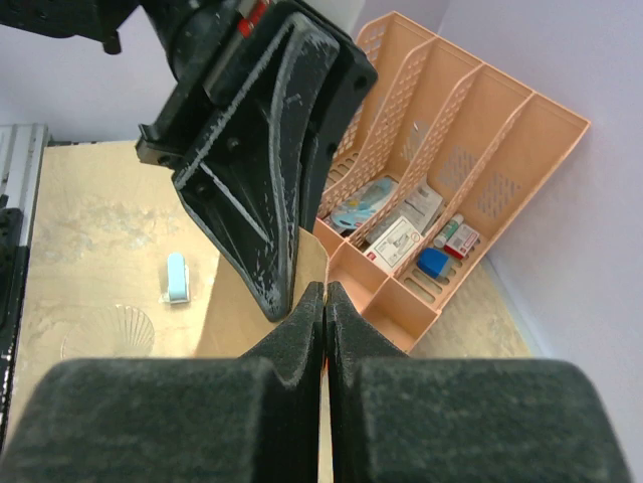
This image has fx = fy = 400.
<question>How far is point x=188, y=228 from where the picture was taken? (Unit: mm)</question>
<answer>Depth: 639 mm.</answer>
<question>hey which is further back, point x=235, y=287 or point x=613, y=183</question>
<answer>Point x=613, y=183 is deeper.</answer>
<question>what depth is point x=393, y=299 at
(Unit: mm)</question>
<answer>I'd say 569 mm.</answer>
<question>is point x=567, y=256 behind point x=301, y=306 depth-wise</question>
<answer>Yes</answer>
